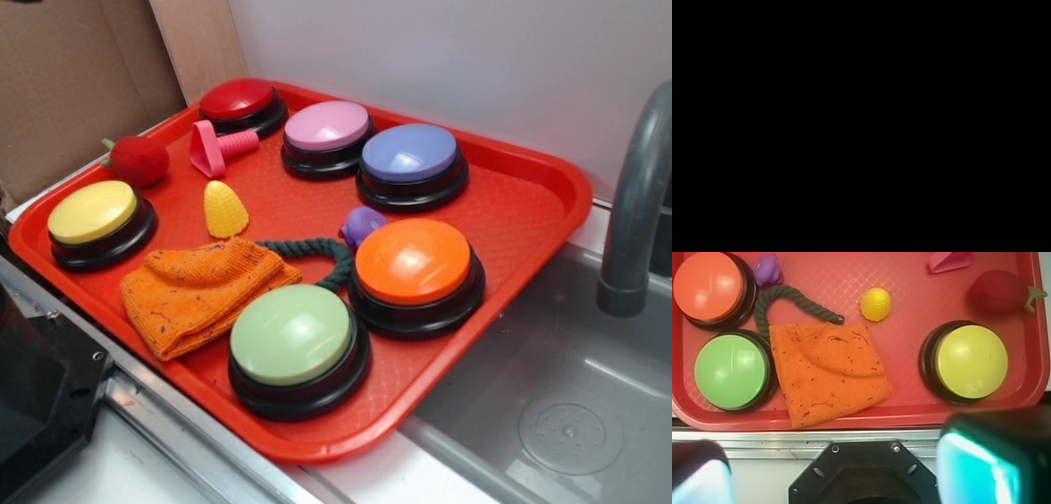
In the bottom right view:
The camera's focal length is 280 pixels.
I need the length of the red strawberry @ <1000, 293>. Answer in centimeters.
Answer: 8.0 centimetres
Does the red strawberry @ <1000, 293> have a width larger than 7 centimetres? (yes/no)
Answer: No
